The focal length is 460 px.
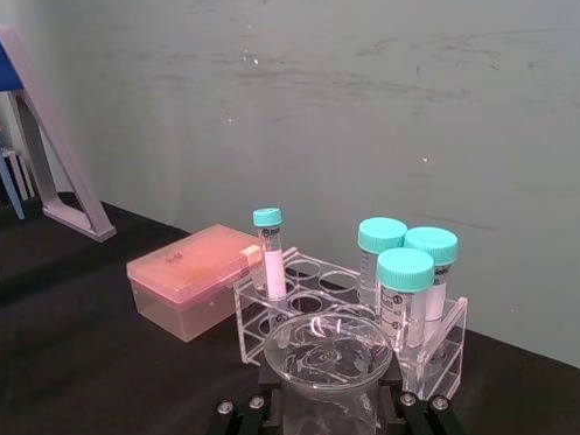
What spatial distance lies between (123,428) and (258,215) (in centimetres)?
18.1

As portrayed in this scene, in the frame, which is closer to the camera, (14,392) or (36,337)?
(14,392)

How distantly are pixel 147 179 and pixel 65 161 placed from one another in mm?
595

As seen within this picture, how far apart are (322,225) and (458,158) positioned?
0.289 m

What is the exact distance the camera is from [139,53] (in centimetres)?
100.3

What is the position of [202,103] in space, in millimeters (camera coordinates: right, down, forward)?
(-179, -235, 935)

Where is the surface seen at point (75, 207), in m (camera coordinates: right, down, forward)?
(-0.343, -0.017, 0.736)

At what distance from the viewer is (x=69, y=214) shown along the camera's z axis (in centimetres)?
67.5

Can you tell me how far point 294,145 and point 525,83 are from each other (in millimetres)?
390

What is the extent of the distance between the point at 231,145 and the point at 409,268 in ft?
2.310

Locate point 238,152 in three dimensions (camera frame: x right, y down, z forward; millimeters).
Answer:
(-103, -131, 919)

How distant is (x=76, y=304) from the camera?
482 mm

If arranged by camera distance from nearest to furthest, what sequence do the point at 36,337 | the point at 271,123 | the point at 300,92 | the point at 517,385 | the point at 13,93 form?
the point at 517,385 → the point at 36,337 → the point at 13,93 → the point at 300,92 → the point at 271,123

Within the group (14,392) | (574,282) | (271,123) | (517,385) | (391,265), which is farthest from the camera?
(271,123)

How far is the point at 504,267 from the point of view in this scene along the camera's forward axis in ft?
2.159

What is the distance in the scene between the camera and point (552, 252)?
1.995ft

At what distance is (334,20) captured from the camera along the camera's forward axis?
0.682 metres

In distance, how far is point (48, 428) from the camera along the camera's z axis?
13.21 inches

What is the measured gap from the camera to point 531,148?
1.894 feet

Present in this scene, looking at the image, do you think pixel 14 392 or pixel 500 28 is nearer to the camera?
pixel 14 392

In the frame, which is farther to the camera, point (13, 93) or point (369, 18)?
point (369, 18)

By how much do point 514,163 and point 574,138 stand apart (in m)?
0.077

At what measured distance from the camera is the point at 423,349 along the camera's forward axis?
11.24 inches
